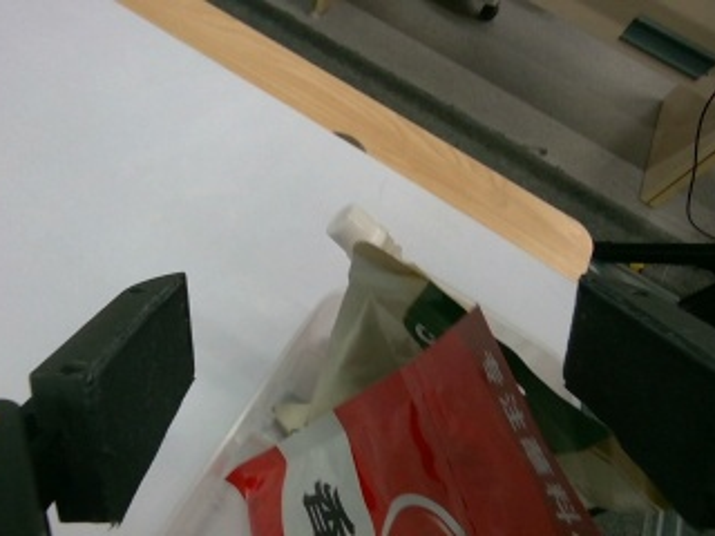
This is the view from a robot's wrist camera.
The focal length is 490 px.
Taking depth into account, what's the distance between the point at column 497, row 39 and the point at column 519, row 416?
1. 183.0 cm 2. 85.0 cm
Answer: 1.
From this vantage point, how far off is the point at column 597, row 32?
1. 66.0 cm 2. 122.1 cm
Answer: 2.
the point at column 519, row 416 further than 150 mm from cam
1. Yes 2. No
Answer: 2.
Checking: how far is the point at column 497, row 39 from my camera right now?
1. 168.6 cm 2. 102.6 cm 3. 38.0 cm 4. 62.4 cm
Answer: 1.
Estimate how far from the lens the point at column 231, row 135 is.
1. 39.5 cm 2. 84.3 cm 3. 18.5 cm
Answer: 1.
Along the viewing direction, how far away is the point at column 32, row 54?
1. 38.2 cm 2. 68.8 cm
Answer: 1.
